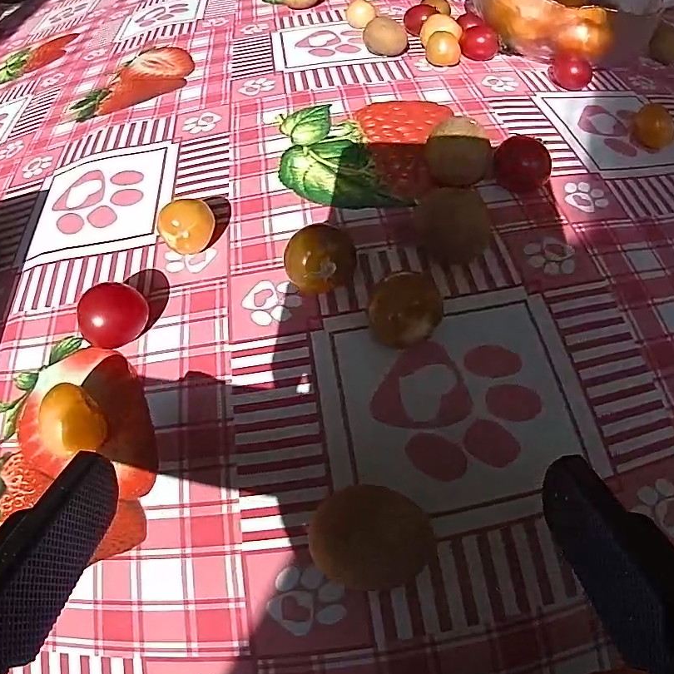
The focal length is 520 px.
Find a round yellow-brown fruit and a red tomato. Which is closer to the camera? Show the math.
Round yellow-brown fruit: pixel (371, 537), depth ~ 10.5 cm
Red tomato: pixel (112, 314), depth ~ 15.0 cm
Compare the depths: 10.5 < 15.0
Closer: round yellow-brown fruit
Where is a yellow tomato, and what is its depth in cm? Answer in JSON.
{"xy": [71, 419], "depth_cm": 12.8}
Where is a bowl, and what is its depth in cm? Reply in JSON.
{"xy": [555, 27], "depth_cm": 21.8}
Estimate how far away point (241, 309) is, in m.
0.166
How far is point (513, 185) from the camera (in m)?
0.179
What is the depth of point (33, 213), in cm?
21.4
